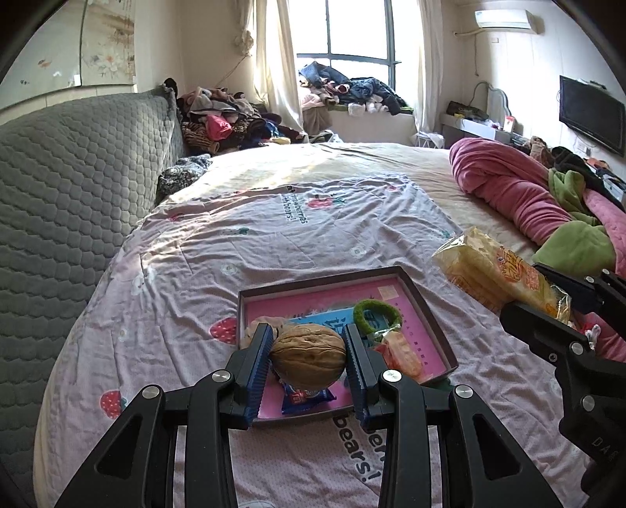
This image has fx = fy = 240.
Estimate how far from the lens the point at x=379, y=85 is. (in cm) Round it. 216 centimeters
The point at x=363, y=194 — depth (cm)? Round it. 74 centimeters
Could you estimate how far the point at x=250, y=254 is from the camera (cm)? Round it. 52 centimeters
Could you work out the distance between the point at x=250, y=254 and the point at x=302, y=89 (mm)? 2422 millimeters
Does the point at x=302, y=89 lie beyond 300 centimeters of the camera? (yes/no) No
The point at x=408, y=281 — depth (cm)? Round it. 42 centimeters
